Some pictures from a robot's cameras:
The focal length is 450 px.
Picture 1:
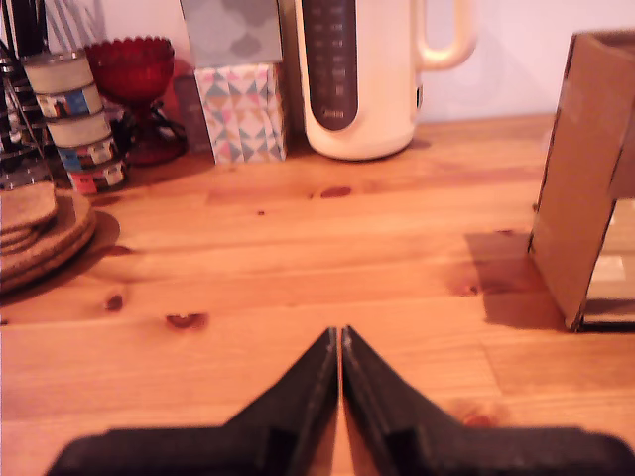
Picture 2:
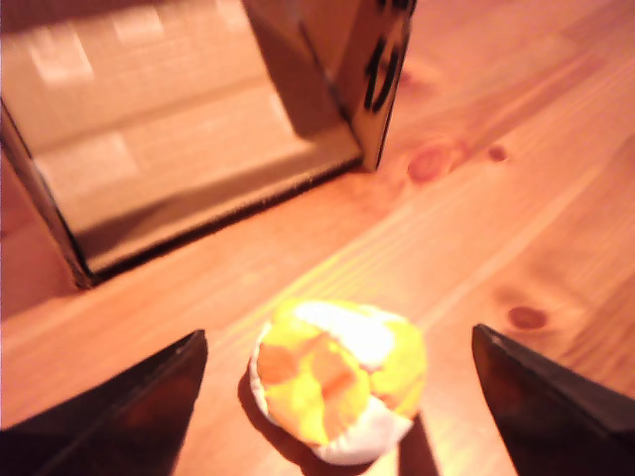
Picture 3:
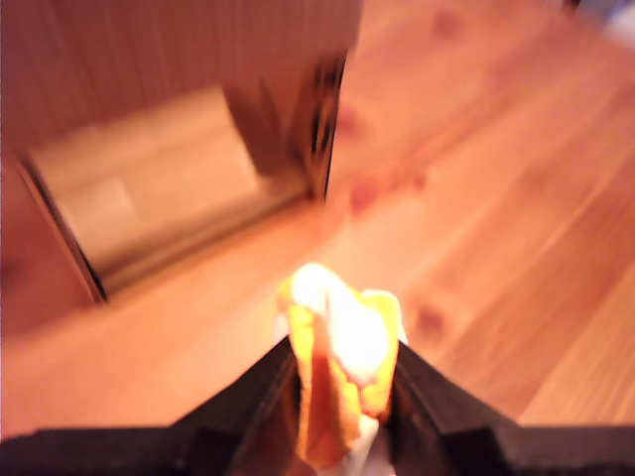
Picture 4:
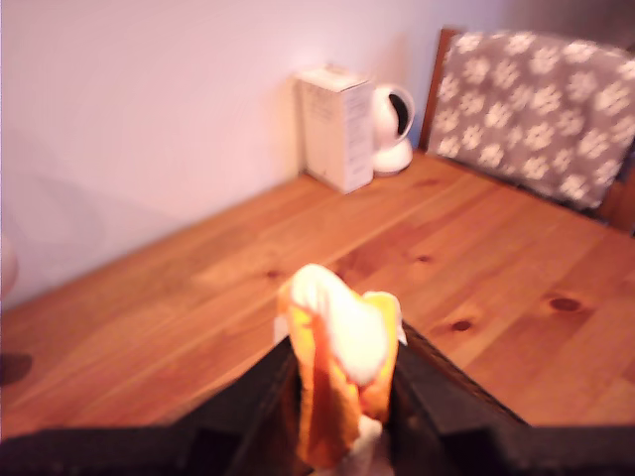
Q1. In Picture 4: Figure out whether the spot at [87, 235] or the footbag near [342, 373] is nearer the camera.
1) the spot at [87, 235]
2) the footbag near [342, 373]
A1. 2

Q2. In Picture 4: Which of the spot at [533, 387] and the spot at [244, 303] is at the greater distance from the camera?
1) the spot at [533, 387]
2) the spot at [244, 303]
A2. 2

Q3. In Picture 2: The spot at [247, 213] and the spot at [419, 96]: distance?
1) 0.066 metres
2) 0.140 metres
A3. 2

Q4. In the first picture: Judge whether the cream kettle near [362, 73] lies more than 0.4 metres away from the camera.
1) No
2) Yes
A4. 2

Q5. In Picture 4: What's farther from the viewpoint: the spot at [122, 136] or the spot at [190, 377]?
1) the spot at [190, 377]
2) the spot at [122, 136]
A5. 2

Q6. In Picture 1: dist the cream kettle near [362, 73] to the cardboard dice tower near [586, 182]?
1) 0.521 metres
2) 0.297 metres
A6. 2

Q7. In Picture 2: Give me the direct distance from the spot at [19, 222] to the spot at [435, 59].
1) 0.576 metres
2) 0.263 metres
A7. 2

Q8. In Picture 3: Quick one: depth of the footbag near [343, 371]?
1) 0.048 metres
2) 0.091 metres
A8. 2

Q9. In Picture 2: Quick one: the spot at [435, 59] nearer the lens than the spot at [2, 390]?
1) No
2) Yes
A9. 1

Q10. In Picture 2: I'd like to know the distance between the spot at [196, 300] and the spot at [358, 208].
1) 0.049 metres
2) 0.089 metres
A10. 2

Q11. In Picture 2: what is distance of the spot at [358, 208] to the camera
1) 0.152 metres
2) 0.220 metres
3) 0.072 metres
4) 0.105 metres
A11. 2

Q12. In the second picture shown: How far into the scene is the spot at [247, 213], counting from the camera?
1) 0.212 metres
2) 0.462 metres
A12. 1

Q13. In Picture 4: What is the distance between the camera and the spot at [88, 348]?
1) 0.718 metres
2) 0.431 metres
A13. 2

